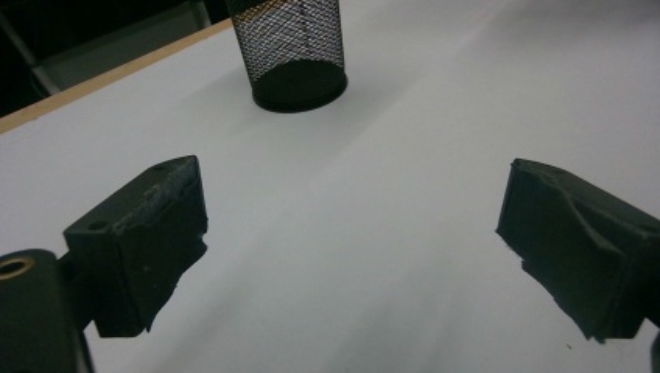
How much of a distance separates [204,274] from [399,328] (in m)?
0.10

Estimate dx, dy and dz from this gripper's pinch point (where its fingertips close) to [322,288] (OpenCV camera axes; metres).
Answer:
(-0.013, 0.045, 0.044)

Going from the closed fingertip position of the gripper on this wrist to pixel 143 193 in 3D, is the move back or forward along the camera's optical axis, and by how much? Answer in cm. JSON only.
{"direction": "back", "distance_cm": 3.7}

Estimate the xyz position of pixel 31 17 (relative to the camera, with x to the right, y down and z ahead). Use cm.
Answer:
(-114.6, -65.0, 129.3)

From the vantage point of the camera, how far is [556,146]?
20.7 cm

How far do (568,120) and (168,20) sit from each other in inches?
72.98

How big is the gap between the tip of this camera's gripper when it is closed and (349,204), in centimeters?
8.1

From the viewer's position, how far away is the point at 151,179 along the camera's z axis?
0.08 m

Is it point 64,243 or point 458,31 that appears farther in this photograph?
point 458,31

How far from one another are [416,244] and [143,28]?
1.83 meters

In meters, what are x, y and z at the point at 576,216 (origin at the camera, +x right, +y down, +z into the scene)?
(0.052, 0.006, 0.070)

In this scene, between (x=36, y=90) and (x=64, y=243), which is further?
(x=36, y=90)

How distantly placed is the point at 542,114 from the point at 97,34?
1.82m

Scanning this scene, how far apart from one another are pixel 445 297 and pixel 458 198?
0.06 m

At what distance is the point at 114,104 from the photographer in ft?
1.06

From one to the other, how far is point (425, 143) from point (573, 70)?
15.7cm

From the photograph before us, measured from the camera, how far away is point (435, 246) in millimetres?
165

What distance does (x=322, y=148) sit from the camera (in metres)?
0.23

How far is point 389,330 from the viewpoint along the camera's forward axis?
5.45 inches

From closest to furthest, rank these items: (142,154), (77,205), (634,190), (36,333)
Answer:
(36,333) < (634,190) < (77,205) < (142,154)

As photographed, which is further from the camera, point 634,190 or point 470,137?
point 470,137

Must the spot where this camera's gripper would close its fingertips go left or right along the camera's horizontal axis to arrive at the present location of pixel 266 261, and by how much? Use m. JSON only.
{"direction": "left", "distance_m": 0.042}

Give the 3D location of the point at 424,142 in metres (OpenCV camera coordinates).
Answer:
(0.063, -0.030, 0.225)

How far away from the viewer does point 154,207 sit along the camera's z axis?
74 mm

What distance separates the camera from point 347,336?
138 mm

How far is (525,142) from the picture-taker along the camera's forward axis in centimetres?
21.3

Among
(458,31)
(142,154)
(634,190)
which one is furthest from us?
(458,31)
